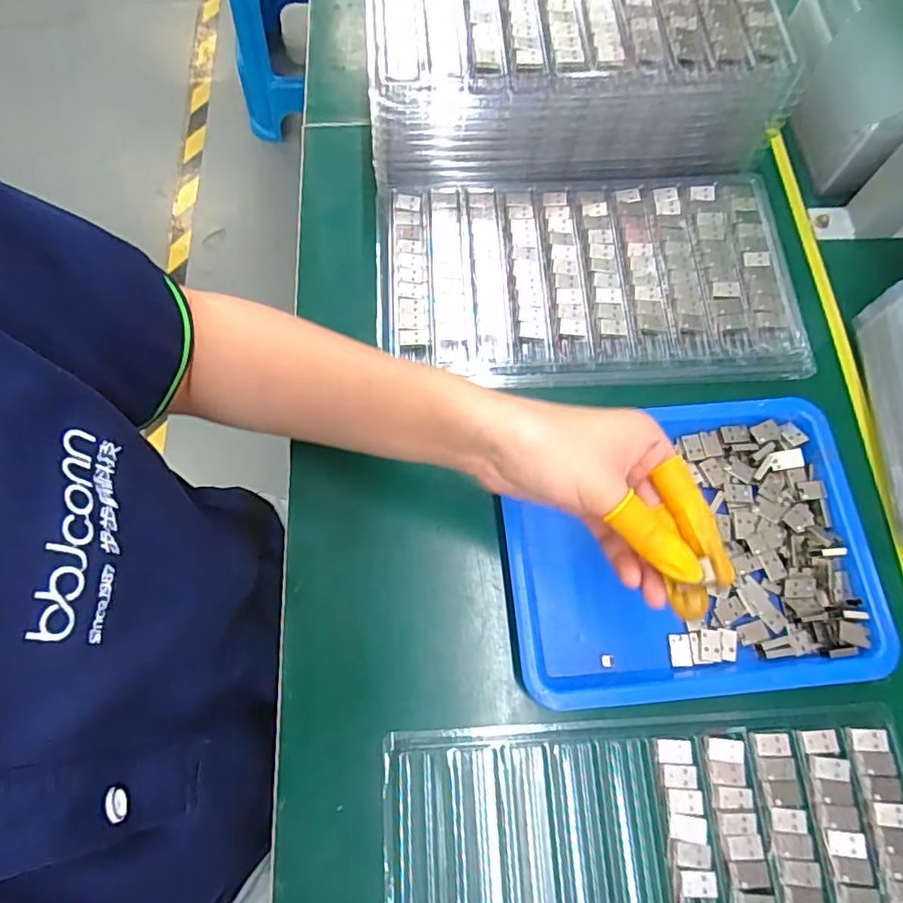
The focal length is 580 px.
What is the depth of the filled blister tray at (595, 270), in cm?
42.1
